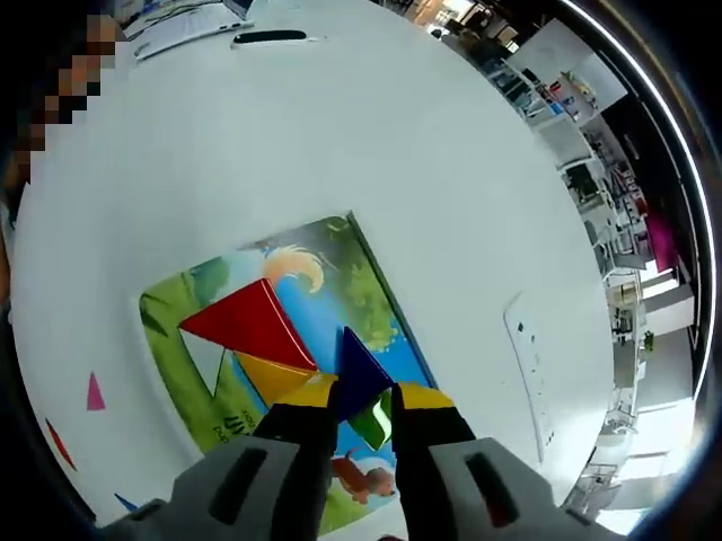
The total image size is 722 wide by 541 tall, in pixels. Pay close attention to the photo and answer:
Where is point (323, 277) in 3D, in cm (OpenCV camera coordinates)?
(-2.4, 0.3, 14.1)

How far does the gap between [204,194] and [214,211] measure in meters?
0.02

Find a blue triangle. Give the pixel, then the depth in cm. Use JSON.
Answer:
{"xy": [357, 366], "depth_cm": 12.8}

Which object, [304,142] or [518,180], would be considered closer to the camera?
[304,142]

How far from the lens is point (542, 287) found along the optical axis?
27.3 centimetres

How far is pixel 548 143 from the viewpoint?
1.12 m

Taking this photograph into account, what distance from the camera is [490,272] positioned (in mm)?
230

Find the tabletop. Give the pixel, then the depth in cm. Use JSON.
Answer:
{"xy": [371, 135], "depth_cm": 21.9}

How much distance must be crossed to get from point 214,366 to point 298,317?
5.7 cm

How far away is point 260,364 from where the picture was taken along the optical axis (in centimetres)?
11.4

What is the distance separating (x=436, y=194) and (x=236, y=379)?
23.4cm

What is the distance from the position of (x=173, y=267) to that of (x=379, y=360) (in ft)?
0.49

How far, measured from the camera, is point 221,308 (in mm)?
115

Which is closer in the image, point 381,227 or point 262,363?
point 262,363

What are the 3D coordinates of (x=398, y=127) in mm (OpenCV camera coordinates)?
(41, -168, 240)

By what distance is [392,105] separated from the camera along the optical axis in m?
0.25

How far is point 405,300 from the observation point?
0.596 feet

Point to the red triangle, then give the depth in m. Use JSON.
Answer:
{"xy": [251, 327], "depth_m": 0.118}

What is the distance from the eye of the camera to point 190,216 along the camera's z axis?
13.6 centimetres

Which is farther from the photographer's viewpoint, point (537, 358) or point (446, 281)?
point (537, 358)

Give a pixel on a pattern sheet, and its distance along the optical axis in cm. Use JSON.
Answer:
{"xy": [371, 295], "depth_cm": 14.8}
